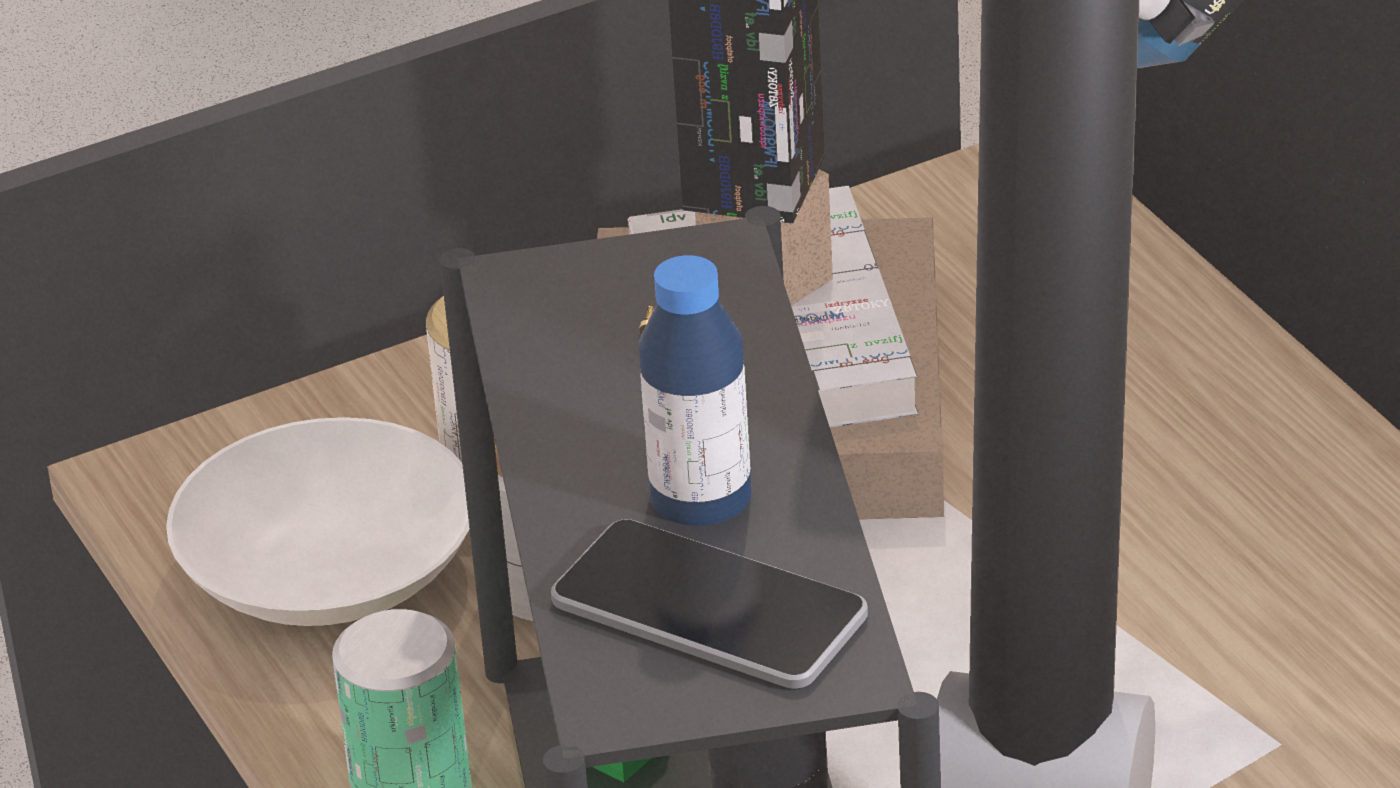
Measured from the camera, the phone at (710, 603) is 2.0 metres away.
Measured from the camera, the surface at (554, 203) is 2.9 metres away.
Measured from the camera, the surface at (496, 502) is 2.4 metres away.
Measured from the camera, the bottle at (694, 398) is 2.0 metres away.
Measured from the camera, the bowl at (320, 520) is 2.6 metres away.
